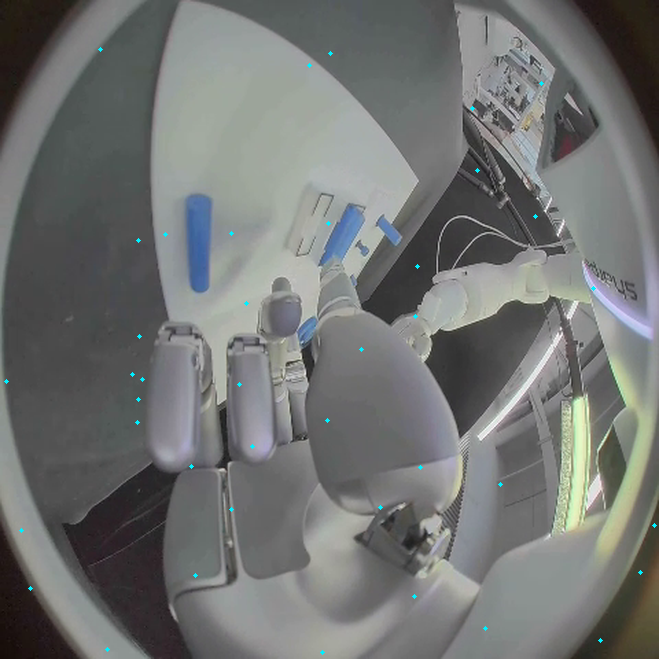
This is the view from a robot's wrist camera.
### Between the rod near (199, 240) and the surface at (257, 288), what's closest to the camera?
rod near (199, 240)

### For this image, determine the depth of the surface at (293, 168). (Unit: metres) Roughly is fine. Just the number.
0.11

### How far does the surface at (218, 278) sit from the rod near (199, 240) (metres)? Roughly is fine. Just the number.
0.05

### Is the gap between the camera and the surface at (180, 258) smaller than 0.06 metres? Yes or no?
no

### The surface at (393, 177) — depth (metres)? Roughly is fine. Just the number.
0.22

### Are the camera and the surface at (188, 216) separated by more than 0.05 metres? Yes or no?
yes

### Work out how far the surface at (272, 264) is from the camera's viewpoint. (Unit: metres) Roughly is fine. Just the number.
0.17

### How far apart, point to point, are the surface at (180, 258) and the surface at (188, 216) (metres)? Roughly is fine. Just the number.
0.03

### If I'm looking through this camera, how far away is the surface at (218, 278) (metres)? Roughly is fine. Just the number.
0.13

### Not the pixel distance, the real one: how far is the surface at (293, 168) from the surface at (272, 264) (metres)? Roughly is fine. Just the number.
0.08

